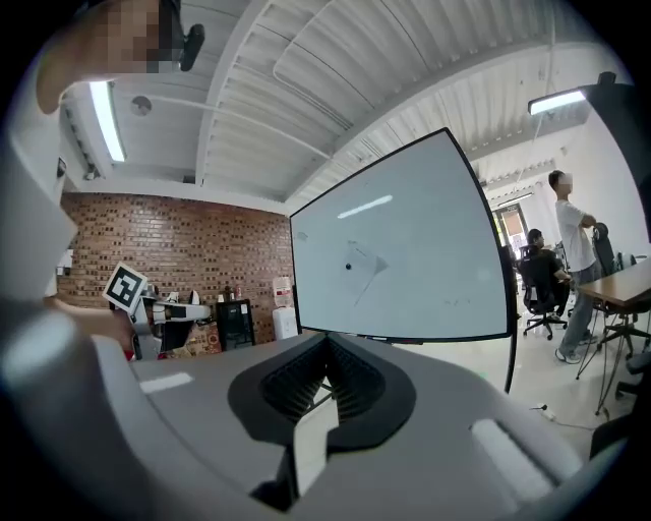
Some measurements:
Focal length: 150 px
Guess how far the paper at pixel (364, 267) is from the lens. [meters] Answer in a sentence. The distance between the lens and the paper at pixel (364, 267) is 0.728 m.
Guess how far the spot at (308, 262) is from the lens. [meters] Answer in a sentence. The distance between the lens and the spot at (308, 262) is 1.016 m.
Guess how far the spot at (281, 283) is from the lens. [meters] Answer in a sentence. The distance between the lens and the spot at (281, 283) is 2.162 m.
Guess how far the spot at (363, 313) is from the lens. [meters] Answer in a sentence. The distance between the lens and the spot at (363, 313) is 0.724 m.
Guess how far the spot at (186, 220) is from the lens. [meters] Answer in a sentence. The distance between the lens and the spot at (186, 220) is 1.546 m.
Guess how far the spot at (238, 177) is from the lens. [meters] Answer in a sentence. The distance between the lens and the spot at (238, 177) is 1.870 m.
